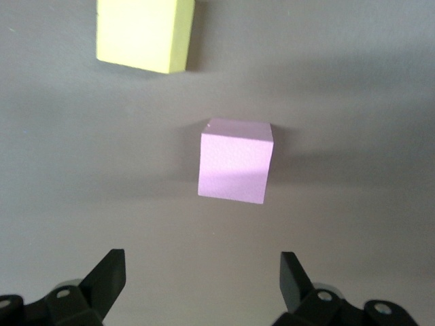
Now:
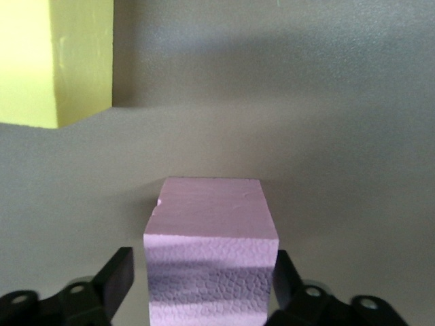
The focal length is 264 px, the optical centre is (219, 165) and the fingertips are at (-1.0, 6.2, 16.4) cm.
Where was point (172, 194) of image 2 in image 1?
[216, 123]
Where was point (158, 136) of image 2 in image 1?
[210, 91]
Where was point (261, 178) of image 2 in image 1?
[270, 122]
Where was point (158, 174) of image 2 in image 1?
[207, 115]
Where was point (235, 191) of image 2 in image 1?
[253, 125]
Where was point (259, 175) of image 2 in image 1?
[270, 120]
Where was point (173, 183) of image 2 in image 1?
[216, 119]
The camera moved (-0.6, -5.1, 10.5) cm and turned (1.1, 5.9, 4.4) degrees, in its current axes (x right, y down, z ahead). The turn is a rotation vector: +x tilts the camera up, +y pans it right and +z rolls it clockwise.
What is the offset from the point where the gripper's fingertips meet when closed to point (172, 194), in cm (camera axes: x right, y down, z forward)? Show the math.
Match in image 1: (216, 123)
Lens distortion: small
Without the rotation = (216, 123) rotated by (-1.1, -5.9, -4.4) degrees = (186, 129)
Parallax in y = 129 − 194 = -65 px
Pixels from centre = 129 − 165 = -36 px
Depth = (focal length × move down − pixels from centre × move ahead) / parallax = (264 × (-5.1) − (-36) × 10.5) / (-65) = (-1346.4 − (-378)) / (-65) = -968.4 / (-65) = 14.9 cm
Right of the camera = (x − centre x) × depth / focal length = (172 − 219) × 14.9 / 264 = -2.7 cm
Down from the camera = (y − centre y) × depth / focal length = (194 − 165) × 14.9 / 264 = 1.6 cm
Offset = (right, down, depth) − fingertips = (-2.7, 1.6, 14.9) − (-1.0, 6.2, 16.4) = (-1.7, -4.6, -1.5) cm
Would the fingertips close on that exact spot? no
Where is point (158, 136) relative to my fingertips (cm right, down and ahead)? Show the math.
Match in image 1: (210, 91)
Lens distortion: small
Without the rotation = (210, 91) rotated by (-1.1, -5.9, -4.4) degrees = (177, 98)
Parallax in y = 98 − 136 = -38 px
Pixels from centre = 98 − 165 = -67 px
Depth = (focal length × move down − pixels from centre × move ahead) / parallax = (264 × (-5.1) − (-67) × 10.5) / (-38) = (-1346.4 − (-703.5)) / (-38) = -642.9 / (-38) = 16.9 cm
Right of the camera = (x − centre x) × depth / focal length = (158 − 219) × 16.9 / 264 = -3.9 cm
Down from the camera = (y − centre y) × depth / focal length = (136 − 165) × 16.9 / 264 = -1.9 cm
Offset = (right, down, depth) − fingertips = (-3.9, -1.9, 16.9) − (-1.0, 6.2, 16.4) = (-2.9, -8.1, 0.5) cm
Would the fingertips close on that exact spot? no
